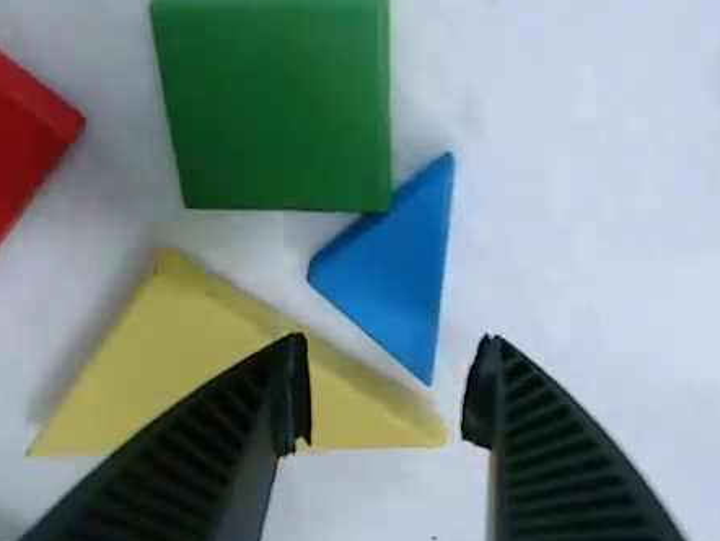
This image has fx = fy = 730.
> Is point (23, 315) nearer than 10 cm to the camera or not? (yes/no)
no
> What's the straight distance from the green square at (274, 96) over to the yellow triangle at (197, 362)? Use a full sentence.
From the green square at (274, 96) to the yellow triangle at (197, 362) it is 5.9 cm.
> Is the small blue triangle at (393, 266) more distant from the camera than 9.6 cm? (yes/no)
yes
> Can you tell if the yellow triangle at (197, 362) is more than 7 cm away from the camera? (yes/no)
yes
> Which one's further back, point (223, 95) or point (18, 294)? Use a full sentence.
Between point (223, 95) and point (18, 294), the one lying at greater depth is point (18, 294).
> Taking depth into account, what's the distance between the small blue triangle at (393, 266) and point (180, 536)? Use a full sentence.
As the crow flies, the small blue triangle at (393, 266) to point (180, 536) is 6.1 cm.
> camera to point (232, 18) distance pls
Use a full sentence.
Point (232, 18) has a depth from the camera of 11.0 cm.
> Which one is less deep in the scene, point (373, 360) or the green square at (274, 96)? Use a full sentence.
Between point (373, 360) and the green square at (274, 96), the one closer to the camera is the green square at (274, 96).
